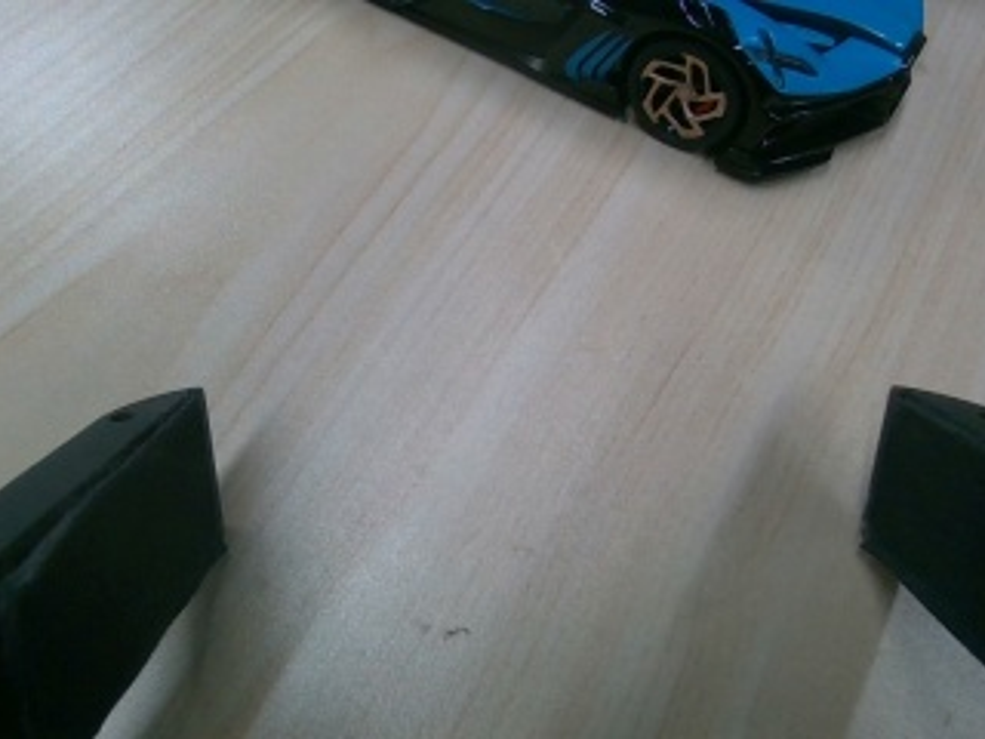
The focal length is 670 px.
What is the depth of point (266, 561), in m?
0.096
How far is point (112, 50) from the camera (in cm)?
14.4
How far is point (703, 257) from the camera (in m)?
0.121
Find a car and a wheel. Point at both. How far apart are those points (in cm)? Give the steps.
Car: at (752, 81), depth ≈ 11.3 cm
Wheel: at (684, 87), depth ≈ 12.2 cm
Gap across the image ≈ 0.9 cm
Depth gap = 12.2 − 11.3 = 0.9 cm
Distance = √(gap across the image² + depth gap²) = √(0.9² + 0.9²) = 1.3 cm
